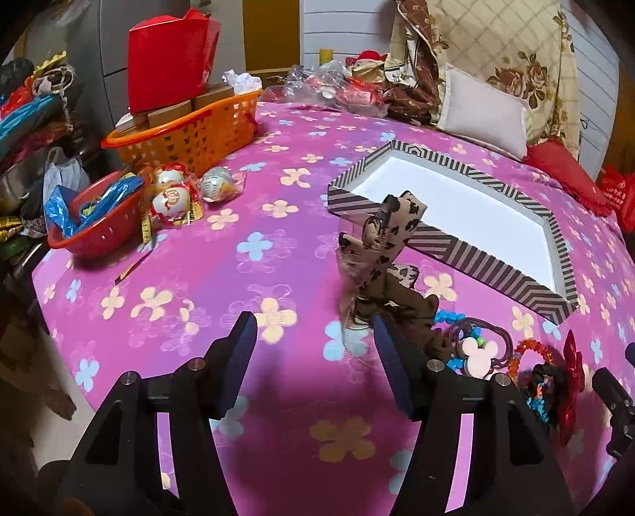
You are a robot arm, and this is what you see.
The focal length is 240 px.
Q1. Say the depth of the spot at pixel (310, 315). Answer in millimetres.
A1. 199 mm.

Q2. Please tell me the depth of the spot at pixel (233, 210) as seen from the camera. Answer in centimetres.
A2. 30.2 cm.

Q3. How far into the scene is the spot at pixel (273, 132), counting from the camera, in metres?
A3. 0.518 m.

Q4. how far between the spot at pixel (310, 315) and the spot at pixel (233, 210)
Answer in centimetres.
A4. 18.2 cm.

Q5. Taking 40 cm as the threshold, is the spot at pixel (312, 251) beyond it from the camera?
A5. No.

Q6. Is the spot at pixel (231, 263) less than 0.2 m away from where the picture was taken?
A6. No.

